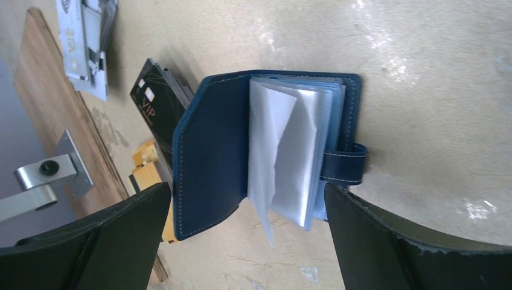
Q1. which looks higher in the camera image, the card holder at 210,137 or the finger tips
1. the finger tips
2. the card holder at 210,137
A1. 2.

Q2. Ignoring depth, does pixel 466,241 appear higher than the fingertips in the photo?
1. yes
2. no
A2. 2.

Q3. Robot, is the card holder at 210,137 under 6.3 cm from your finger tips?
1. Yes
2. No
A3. 1.

